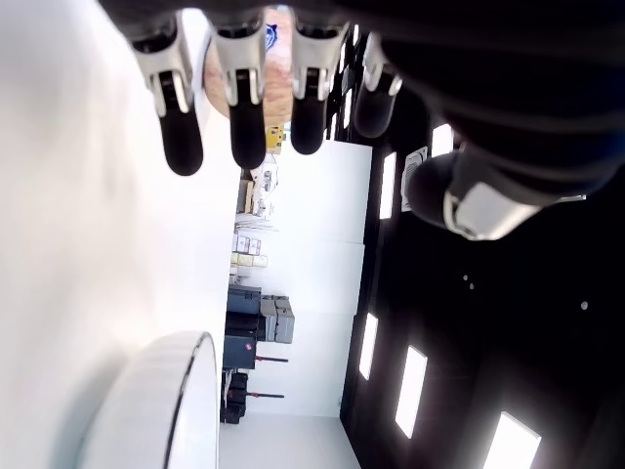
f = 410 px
### Give me the range from the camera to the point at (91, 347). [cm] No need to be exact.
about 12 cm

### What depth does the camera see the point at (57, 321) at? [cm] No need to be exact.
about 9 cm

### Determine whether the point at (138, 344) is positioned farther from the camera than the point at (70, 356).
yes

### I'd like the distance from the camera to the point at (162, 361). [cm] No need to be exact.
about 11 cm

### What's the z-distance of the point at (186, 387) from the camera? [cm] No need to be exact.
about 10 cm

### How far is the point at (57, 321) away from the point at (186, 387)? [cm] No need to be exact.
about 4 cm

### Where along the depth axis is the point at (125, 61), counting from the camera? [cm] No need to be exact.
about 12 cm

